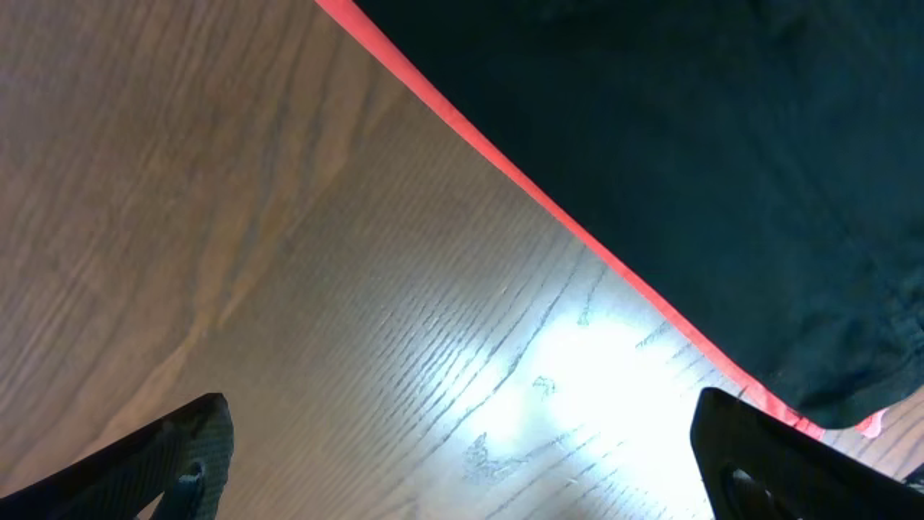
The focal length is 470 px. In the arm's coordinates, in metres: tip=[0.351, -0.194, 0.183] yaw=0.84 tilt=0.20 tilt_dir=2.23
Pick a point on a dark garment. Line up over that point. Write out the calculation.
Dark garment: at (711, 122)
Going straight down, the gripper lands at: (448, 243)
Error right in the picture ~ 0.148 m
Error up in the picture ~ 0.071 m
Picture right, in the arm's axes = (cos(yaw), sin(yaw)) = (cos(0.84), sin(0.84)) = (0.667, 0.745)
Picture up, in the arm's axes = (-sin(yaw), cos(yaw)) = (-0.745, 0.667)
Move = error right * picture right + error up * picture up = 0.148 * (0.667, 0.745) + 0.071 * (-0.745, 0.667) = (0.046, 0.158) m
Target = tip + move = (0.351, -0.194) + (0.046, 0.158) = (0.397, -0.036) m
Distance to move = sqrt(0.046**2 + 0.158**2) = 0.165 m
Lined up already (within 0.02 m)? 0.165 >= 0.02, so no
